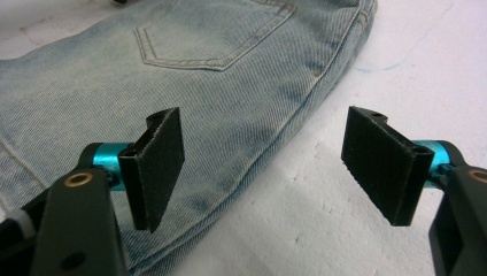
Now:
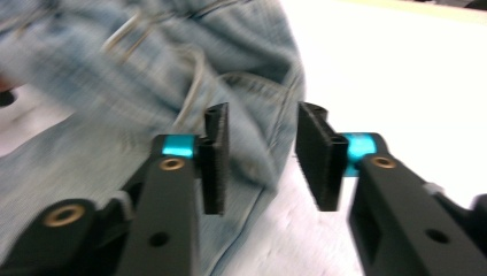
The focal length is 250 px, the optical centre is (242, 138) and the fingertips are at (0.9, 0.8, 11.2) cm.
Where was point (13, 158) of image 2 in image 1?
[22, 62]
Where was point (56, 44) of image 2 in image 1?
out of view
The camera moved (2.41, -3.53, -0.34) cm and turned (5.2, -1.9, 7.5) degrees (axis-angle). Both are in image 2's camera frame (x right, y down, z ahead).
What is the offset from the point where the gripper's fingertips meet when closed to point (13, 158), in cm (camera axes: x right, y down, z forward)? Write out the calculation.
In image 1: (22, 62)
Lens distortion: small
With the camera's turn undone = (22, 62) rotated by (-5.2, 1.9, -7.5) degrees = (34, 115)
Shift in y = 115 − 158 = -43 px
Pixels from centre = 115 − 138 = -23 px
Depth = (focal length × move down − pixels from centre × move ahead) ÷ shift = (250 × (-3.53) − (-23) × (-0.34)) ÷ (-43) = (-882.5 − 7.82) ÷ (-43) = -890.32 ÷ (-43) = 20.7 cm
Right of the camera ≈ -19.2 cm
Down from the camera ≈ 1.6 cm
Offset = (right, down, depth) − fingertips = (-19.2, 1.6, 20.7) − (0.9, 0.8, 11.2) = (-20.1, 0.8, 9.5) cm
Between the fingers? no
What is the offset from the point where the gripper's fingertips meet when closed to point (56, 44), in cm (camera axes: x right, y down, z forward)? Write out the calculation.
In image 1: out of view, so can't triangulate
Estimated depth ≈ 12.7 cm
Right of the camera = (x − centre x) × depth ÷ focal length = (56 − 242) × 12.7 ÷ 250 = -9.4 cm
Down from the camera = (y − centre y) × depth ÷ focal length = (44 − 138) × 12.7 ÷ 250 = -4.8 cm
Offset = (right, down, depth) − fingertips = (-9.4, -4.8, 12.7) − (0.9, 0.8, 11.2) = (-10.3, -5.6, 1.5) cm
Between the fingers? no
